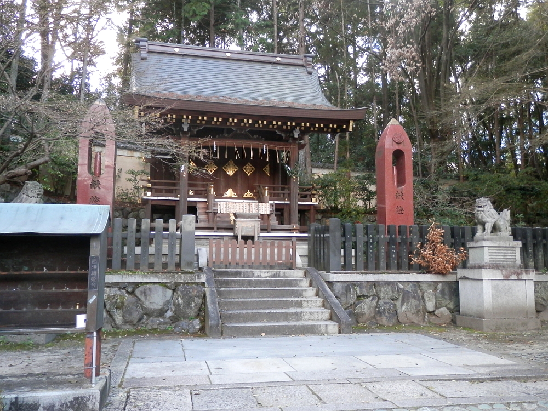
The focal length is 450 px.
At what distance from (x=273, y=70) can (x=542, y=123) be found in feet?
42.0

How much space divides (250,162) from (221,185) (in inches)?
54.3

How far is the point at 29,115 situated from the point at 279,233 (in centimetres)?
762

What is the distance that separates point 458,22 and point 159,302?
725 inches

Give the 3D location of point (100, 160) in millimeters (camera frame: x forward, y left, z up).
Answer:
(9891, 3822, 984)

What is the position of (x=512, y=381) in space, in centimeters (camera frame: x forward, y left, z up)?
(472, -250, -185)

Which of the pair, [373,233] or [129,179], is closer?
[373,233]

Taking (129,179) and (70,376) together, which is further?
(129,179)

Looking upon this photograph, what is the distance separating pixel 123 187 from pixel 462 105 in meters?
13.6

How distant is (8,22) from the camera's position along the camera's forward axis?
680 cm

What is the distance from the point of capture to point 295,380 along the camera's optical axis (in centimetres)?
457

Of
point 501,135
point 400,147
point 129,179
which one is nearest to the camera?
point 400,147

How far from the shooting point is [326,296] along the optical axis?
8023mm

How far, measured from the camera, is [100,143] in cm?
1628

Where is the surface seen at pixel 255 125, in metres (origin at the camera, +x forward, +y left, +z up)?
(13.99, 0.59, 2.50)

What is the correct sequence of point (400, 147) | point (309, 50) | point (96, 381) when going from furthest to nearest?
point (309, 50)
point (400, 147)
point (96, 381)

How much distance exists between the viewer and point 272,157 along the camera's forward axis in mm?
16625

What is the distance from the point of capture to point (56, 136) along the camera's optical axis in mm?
7379

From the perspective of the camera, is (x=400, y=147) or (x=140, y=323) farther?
(x=400, y=147)

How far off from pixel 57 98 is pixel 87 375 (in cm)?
817

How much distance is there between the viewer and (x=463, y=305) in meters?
8.46

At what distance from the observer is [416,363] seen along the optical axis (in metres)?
5.36

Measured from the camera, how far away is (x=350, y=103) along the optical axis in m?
26.7
